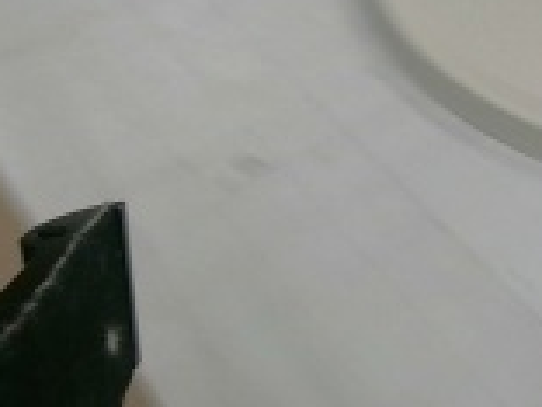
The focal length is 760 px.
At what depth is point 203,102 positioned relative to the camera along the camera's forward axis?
0.798 feet

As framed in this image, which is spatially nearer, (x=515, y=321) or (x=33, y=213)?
(x=515, y=321)

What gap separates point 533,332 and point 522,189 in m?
0.047

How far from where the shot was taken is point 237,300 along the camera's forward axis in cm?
19.4

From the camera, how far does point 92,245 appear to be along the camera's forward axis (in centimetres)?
9.0

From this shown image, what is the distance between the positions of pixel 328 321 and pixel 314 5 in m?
0.132

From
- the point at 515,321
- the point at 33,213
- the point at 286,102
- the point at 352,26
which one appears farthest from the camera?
the point at 352,26

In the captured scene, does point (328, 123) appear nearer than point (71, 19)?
Yes

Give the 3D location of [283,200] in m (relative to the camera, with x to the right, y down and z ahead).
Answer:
(0.004, -0.001, 0.215)

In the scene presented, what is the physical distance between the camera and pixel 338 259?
201 mm

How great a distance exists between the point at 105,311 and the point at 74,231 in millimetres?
11

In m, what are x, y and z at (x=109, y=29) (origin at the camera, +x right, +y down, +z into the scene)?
(-0.056, -0.061, 0.270)

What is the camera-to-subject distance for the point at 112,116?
0.241 m

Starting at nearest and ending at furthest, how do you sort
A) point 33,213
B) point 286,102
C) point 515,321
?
point 515,321
point 33,213
point 286,102

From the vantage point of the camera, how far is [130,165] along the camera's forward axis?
0.747 feet

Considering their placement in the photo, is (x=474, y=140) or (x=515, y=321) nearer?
(x=515, y=321)

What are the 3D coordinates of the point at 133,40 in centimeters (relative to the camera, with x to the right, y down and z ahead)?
(-4.7, -5.6, 26.6)

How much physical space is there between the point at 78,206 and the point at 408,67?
0.372ft

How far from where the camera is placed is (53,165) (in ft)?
0.752

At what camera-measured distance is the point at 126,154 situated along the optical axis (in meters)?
0.230

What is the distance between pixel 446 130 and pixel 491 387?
8.6 cm

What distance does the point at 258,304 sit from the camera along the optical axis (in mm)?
193

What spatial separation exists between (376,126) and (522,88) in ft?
0.149
